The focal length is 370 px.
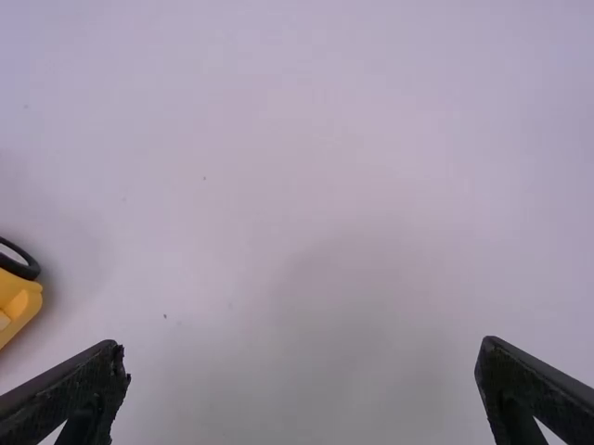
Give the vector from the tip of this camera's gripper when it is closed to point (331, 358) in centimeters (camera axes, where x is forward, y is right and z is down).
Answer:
(5.8, 1.3, 2.1)

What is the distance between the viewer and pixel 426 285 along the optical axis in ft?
0.542

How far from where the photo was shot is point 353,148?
0.590ft

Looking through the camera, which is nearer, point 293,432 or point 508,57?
point 293,432

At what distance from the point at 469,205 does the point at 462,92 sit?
2.55 inches

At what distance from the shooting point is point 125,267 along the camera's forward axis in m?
0.155

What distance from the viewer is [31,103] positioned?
0.561ft

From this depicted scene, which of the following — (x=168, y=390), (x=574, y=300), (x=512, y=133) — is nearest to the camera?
(x=168, y=390)

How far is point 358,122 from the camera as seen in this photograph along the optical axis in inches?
7.24

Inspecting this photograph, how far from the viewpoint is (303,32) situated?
0.195 metres

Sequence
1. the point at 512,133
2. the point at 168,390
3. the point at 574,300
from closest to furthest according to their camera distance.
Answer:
1. the point at 168,390
2. the point at 574,300
3. the point at 512,133

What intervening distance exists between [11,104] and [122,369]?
0.493ft

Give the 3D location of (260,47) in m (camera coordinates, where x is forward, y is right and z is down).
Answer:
(0.190, -0.020, -0.094)

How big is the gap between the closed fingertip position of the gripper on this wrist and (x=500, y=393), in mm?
48

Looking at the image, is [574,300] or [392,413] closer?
[392,413]

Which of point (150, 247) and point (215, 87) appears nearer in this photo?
point (150, 247)

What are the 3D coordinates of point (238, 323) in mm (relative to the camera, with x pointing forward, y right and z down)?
(154, -25, 41)

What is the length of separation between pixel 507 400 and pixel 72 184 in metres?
0.179

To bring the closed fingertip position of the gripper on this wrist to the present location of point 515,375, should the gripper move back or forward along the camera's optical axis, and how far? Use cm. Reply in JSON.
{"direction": "back", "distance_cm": 1.7}

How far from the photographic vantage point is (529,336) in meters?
0.163

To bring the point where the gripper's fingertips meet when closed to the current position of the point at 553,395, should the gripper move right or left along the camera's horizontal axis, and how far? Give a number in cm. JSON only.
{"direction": "right", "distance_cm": 4.6}

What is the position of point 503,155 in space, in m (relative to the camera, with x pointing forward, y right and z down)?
(0.187, 0.106, -0.037)

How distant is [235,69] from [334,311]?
5.10 inches

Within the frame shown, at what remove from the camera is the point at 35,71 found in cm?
17.5

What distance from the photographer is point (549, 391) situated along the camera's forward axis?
0.222 ft

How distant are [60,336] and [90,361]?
83mm

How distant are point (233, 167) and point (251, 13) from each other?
0.091 metres
